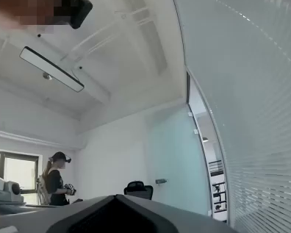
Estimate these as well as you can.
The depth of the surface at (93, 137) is 2.68 m.
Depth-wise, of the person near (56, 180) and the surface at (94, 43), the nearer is the person near (56, 180).
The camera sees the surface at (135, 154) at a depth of 2.17 m.
